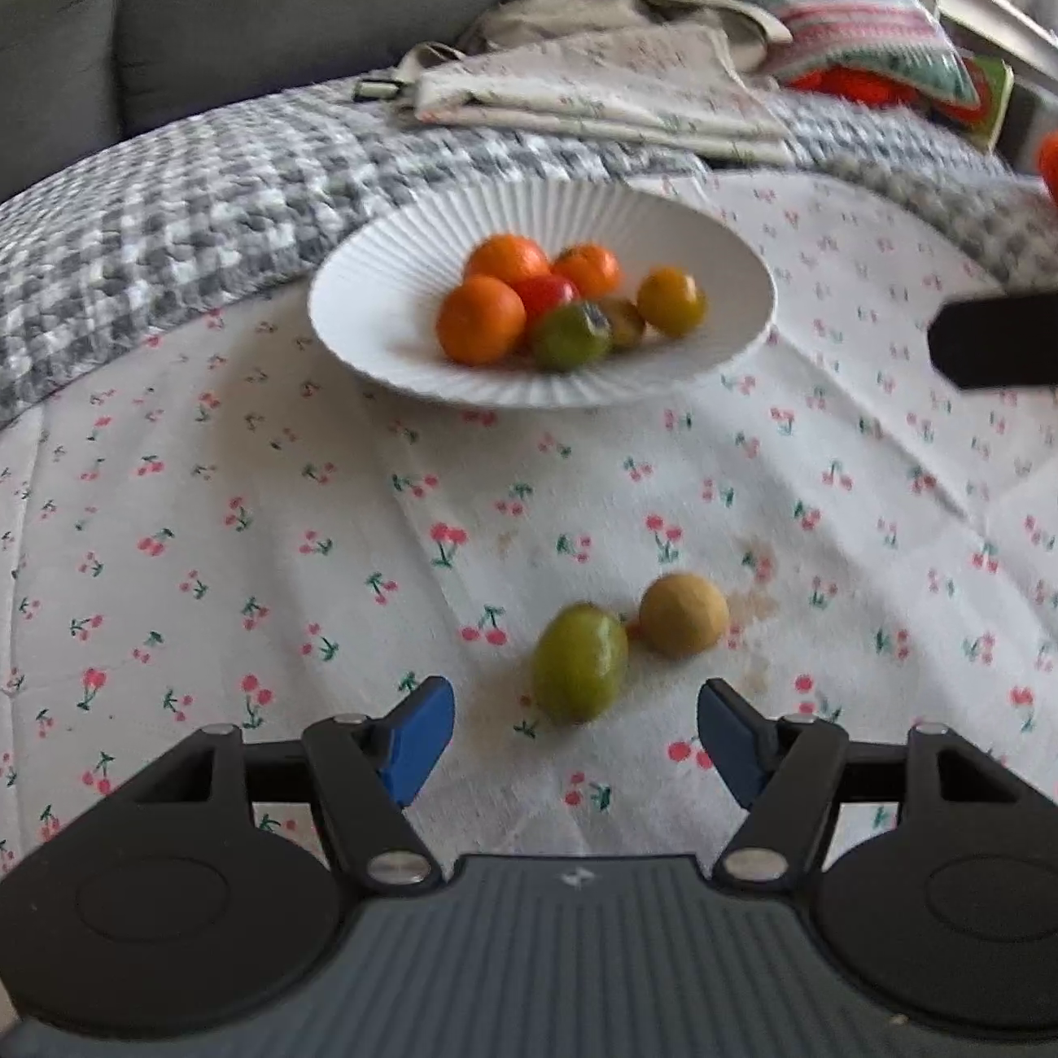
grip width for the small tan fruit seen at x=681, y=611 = 2.8 centimetres.
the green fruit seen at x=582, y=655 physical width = 2.7 centimetres.
